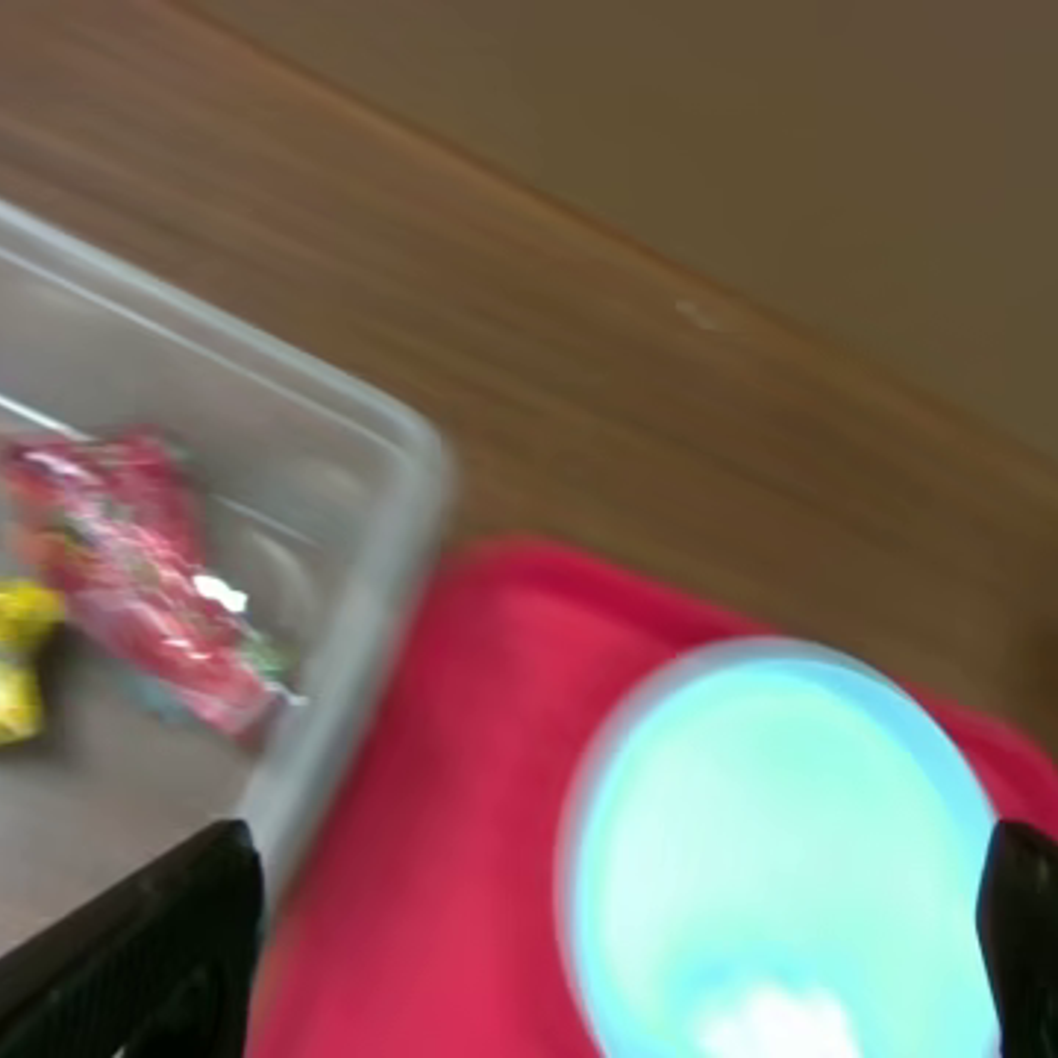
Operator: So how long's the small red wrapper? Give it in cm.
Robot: 10.4
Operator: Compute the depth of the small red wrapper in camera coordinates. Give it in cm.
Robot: 29.9
